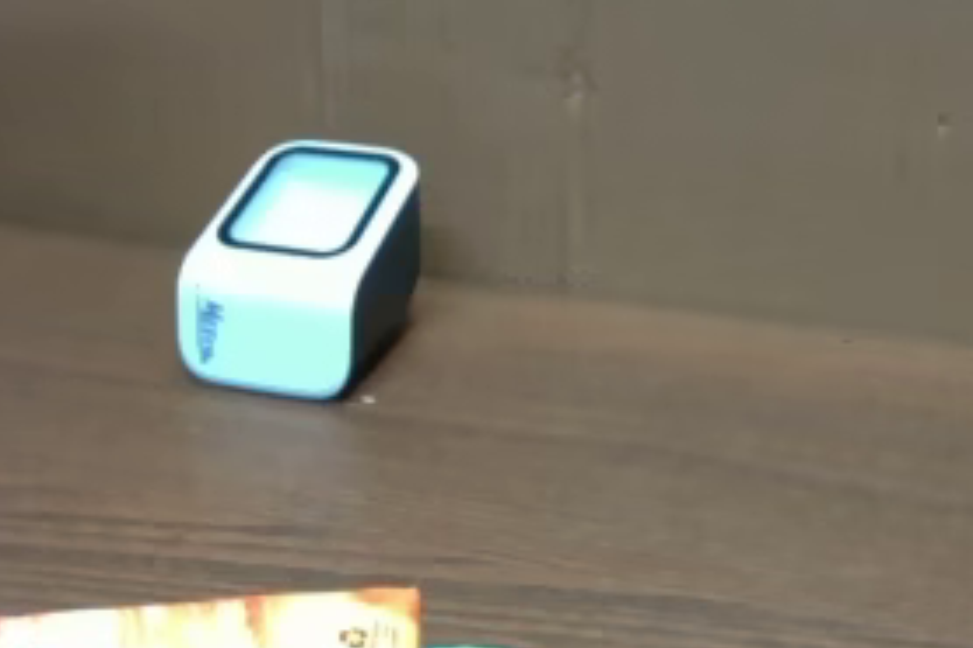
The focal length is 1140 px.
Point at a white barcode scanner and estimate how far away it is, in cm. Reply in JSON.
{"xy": [302, 264], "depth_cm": 52.2}
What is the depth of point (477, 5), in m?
0.607
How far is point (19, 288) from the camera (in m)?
0.642
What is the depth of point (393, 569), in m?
0.419
